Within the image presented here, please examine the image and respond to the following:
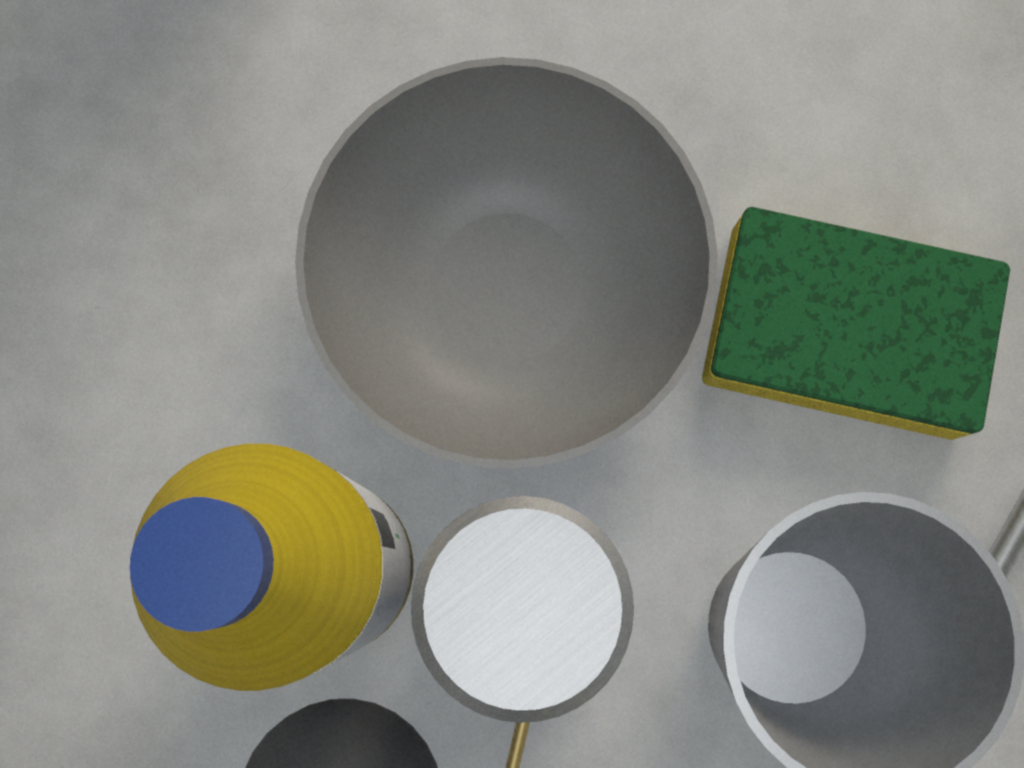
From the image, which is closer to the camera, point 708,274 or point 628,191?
point 708,274

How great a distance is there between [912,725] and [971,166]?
23.4 centimetres

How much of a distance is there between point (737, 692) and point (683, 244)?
177 millimetres

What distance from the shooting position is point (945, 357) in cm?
46.6

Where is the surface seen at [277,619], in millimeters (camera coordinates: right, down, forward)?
(-58, 59, 306)

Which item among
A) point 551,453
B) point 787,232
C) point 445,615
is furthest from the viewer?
point 787,232

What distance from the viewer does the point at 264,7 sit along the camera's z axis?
0.516 meters

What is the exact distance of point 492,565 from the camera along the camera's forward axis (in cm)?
36.1

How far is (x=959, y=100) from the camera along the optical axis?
1.679 feet

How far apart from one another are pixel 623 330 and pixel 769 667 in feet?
0.465

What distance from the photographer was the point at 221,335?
495 mm

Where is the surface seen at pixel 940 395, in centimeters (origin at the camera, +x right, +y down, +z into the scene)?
(16.2, 0.4, 46.4)

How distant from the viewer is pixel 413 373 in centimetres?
48.0

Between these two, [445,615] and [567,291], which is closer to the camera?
[445,615]

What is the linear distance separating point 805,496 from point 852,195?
0.126m

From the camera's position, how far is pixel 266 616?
0.303 m

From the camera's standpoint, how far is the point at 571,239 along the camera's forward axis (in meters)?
0.497
